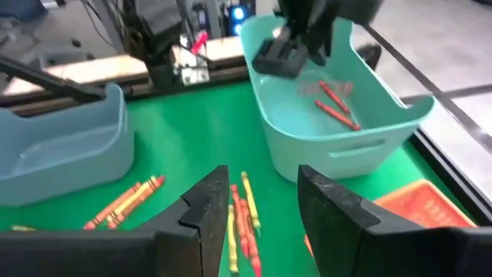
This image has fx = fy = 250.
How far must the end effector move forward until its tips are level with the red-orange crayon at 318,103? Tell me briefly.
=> 32.6 cm from the fingertips.
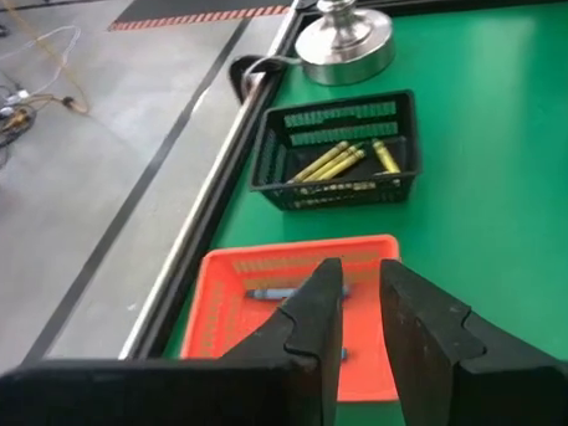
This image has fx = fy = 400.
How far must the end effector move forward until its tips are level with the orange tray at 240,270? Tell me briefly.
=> 19.7 cm from the fingertips.
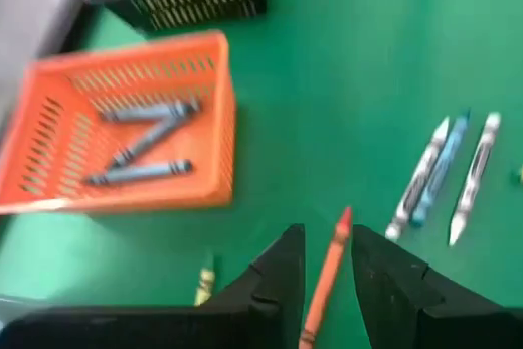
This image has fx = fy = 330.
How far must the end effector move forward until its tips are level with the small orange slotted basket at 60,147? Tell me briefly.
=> 14.2 cm from the fingertips.
